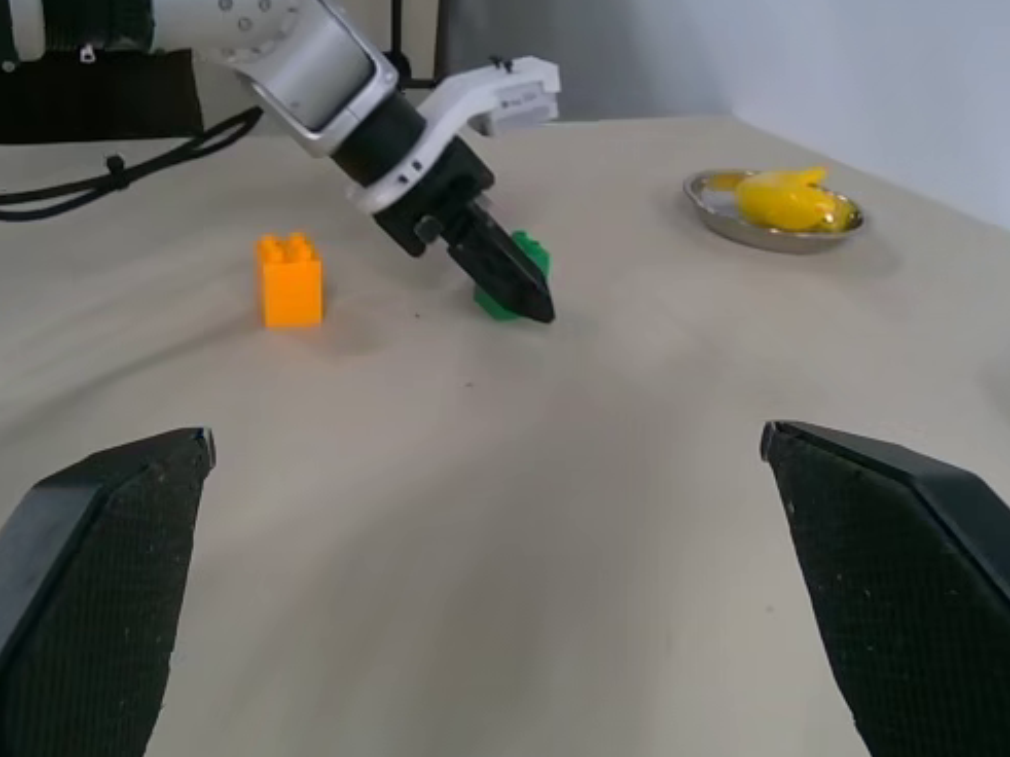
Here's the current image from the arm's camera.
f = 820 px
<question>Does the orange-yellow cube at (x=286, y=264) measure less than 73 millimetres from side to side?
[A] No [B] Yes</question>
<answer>B</answer>
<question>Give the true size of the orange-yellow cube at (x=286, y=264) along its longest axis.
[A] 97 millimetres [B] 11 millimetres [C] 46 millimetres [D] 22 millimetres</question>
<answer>C</answer>
